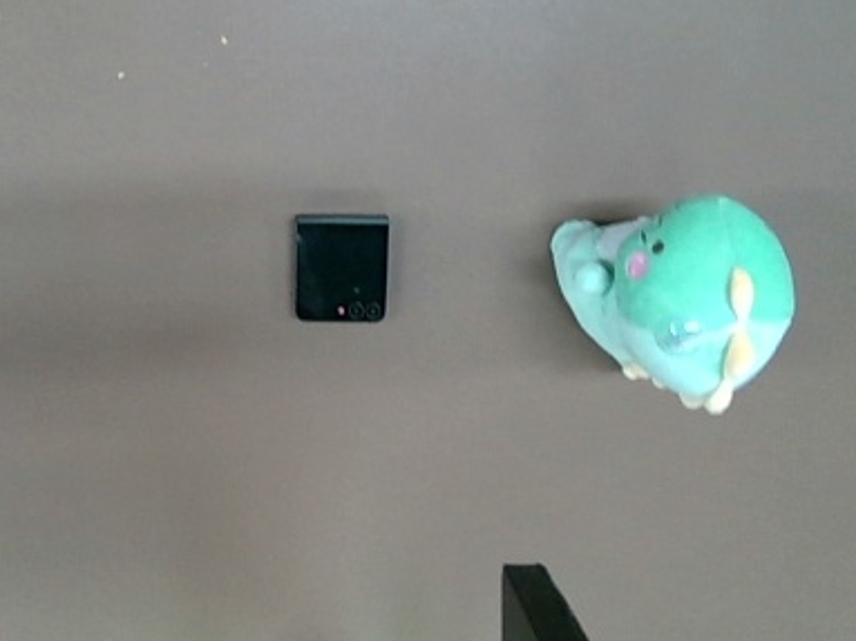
In the gripper's forward direction, the gap from the tips to the plush toy measures 0.343 m.
To center the plush toy on the tool axis, the gripper moves 0.238 m to the right and 0.006 m up.
